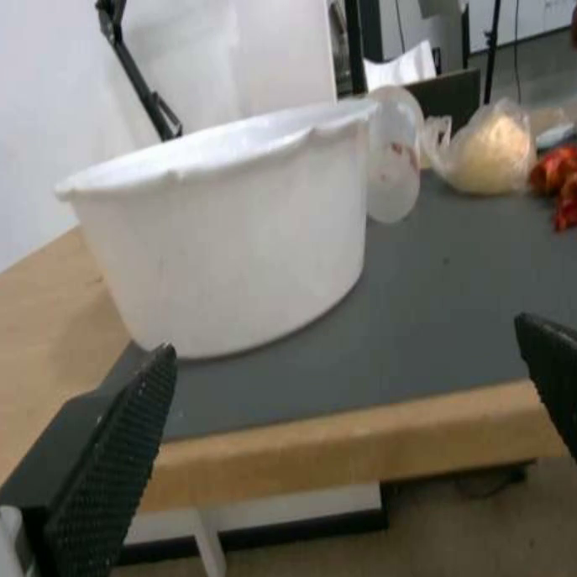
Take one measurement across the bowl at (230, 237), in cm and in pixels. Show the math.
True size ~ 17.5 cm
Opposite edges: (106, 278), (366, 194)
Size in the image = sqrt((366 - 106)**2 + (278 - 194)**2) = 273 px
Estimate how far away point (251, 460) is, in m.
0.194
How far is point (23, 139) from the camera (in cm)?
82.7
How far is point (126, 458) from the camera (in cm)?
8.9
